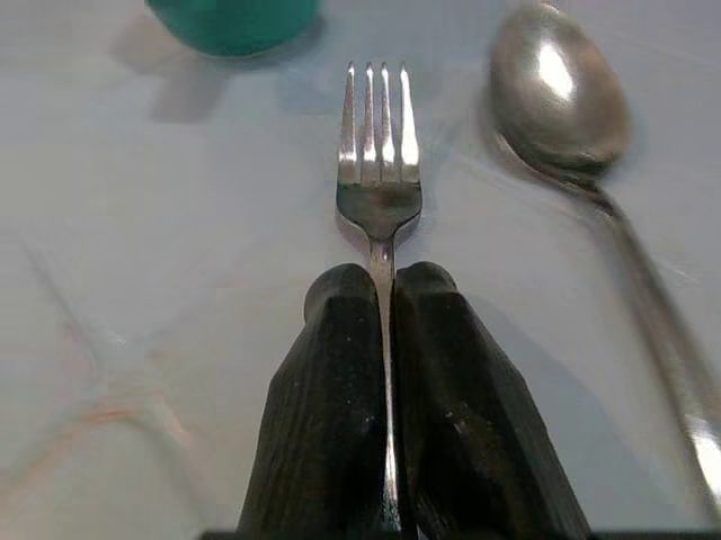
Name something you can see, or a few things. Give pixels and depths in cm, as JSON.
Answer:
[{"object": "steel spoon", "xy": [560, 92], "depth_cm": 12.1}, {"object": "steel fork", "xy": [380, 181], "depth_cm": 12.6}]

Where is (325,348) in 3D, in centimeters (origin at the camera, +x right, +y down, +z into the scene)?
(-0.5, 1.3, 6.8)

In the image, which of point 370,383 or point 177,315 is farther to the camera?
point 177,315

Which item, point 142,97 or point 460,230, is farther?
point 142,97

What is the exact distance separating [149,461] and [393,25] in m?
0.17

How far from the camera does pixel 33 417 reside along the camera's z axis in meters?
0.10

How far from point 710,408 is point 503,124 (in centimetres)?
8.3

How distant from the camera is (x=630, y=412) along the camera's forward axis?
0.285 feet

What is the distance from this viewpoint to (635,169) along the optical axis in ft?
0.39

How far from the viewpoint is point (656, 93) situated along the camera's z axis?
0.13m

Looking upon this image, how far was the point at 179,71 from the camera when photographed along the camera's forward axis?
0.539 ft

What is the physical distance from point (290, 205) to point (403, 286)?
0.135 feet

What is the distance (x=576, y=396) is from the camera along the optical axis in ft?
0.29

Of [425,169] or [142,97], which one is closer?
[425,169]

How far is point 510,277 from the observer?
105 millimetres

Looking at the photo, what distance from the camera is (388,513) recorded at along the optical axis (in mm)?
69

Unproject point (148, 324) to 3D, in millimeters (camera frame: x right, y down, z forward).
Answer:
(-49, 14, 106)

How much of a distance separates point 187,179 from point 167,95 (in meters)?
0.05
